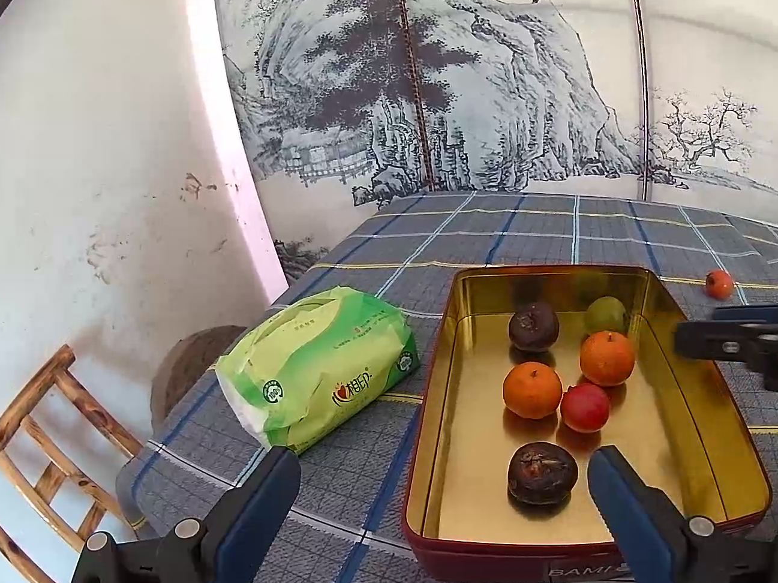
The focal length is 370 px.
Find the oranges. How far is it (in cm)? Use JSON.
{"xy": [532, 390], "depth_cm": 22.1}
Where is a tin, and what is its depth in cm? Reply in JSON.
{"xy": [710, 394], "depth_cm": 18.4}
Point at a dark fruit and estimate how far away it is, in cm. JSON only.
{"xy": [542, 472], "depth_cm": 17.8}
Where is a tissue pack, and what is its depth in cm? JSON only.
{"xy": [320, 364], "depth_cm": 23.0}
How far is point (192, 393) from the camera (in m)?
0.299
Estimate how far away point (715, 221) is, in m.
0.504
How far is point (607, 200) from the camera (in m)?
0.615
